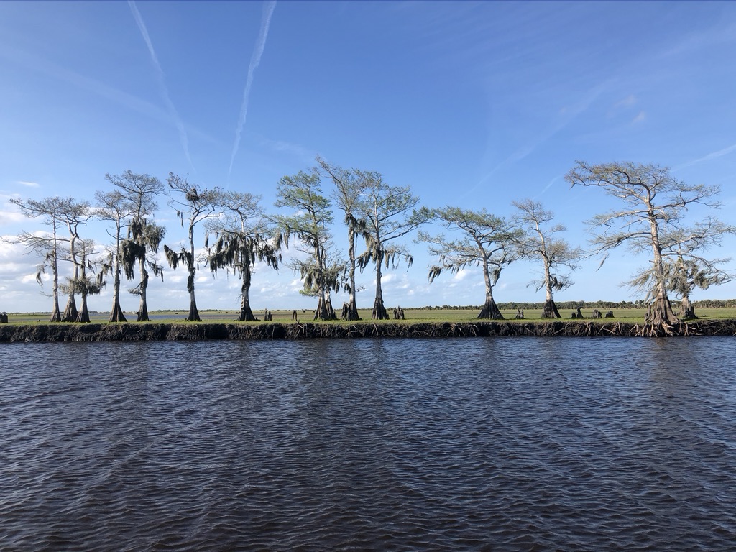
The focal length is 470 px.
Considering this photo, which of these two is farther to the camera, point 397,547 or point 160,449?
point 160,449

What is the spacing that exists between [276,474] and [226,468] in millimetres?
1200

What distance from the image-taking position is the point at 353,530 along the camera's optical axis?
24.0 ft

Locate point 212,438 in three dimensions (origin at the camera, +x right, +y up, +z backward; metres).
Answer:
(-4.07, -4.25, -12.22)

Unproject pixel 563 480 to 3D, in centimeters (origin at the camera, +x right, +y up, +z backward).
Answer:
(384, -401, -916)

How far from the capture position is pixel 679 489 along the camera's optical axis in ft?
28.6

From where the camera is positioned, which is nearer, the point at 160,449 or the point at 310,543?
the point at 310,543

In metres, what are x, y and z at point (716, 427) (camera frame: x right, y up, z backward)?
(9.41, -4.09, -12.63)

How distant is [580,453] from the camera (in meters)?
10.7

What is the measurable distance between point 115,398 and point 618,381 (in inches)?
797

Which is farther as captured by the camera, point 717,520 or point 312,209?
point 312,209

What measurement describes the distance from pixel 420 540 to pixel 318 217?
44.3 m

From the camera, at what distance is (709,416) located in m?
13.8

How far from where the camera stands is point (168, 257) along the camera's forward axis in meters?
47.3

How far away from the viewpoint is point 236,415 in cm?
1477

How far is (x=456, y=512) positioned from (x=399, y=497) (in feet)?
3.77

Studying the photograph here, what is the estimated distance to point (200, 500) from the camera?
333 inches

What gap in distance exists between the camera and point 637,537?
6988 millimetres

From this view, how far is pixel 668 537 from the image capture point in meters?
7.00

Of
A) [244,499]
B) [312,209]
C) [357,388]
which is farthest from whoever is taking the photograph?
[312,209]

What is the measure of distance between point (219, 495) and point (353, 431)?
4.73 meters

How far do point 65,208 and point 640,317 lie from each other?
198 feet

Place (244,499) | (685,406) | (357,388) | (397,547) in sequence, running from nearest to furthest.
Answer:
1. (397,547)
2. (244,499)
3. (685,406)
4. (357,388)
